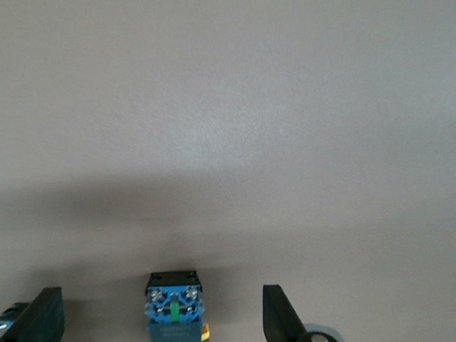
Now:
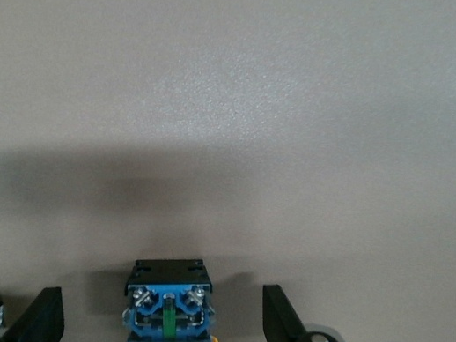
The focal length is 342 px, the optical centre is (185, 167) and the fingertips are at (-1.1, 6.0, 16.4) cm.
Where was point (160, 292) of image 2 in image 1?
[168, 291]
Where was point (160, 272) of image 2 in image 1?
[168, 279]
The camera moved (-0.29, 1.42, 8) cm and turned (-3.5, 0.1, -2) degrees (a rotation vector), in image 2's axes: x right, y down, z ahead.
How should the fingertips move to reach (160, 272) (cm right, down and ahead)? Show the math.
Match in image 1: (168, 279)
Lens distortion: small
Without the rotation = (168, 279) rotated by (3.5, -0.1, 2) degrees = (164, 256)
Disparity in y = 256 − 272 = -16 px
Pixels from centre = 256 − 167 = 89 px
Depth = (focal length × move down − pixels from centre × move ahead) ÷ disparity = (342 × 1.42 − 89 × 8) ÷ (-16) = (485.64 − 712) ÷ (-16) = -226.36 ÷ (-16) = 14.1 cm
Right of the camera = (x − centre x) × depth ÷ focal length = (160 − 185) × 14.1 ÷ 342 = -1.0 cm
Down from the camera = (y − centre y) × depth ÷ focal length = (272 − 167) × 14.1 ÷ 342 = 4.3 cm
Offset = (right, down, depth) − fingertips = (-1.0, 4.3, 14.1) − (-1.1, 6.0, 16.4) = (0.1, -1.7, -2.3) cm
Between the fingers? no
